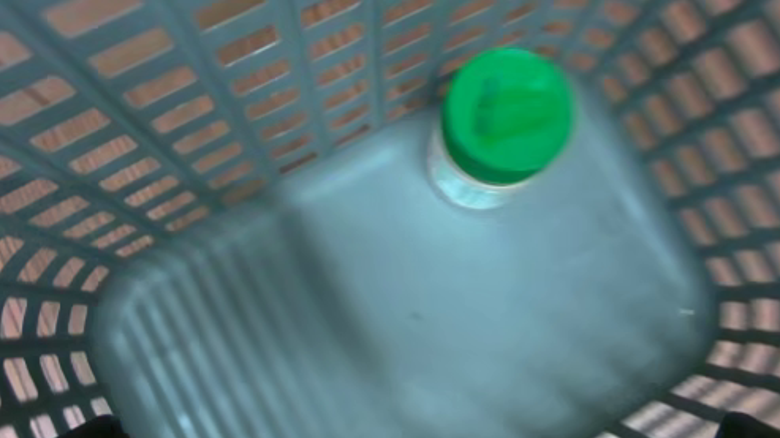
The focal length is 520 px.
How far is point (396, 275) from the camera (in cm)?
33.1
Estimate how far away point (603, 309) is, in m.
0.33
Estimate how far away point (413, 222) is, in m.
0.34
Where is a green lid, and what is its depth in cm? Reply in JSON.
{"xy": [508, 103], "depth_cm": 25.4}
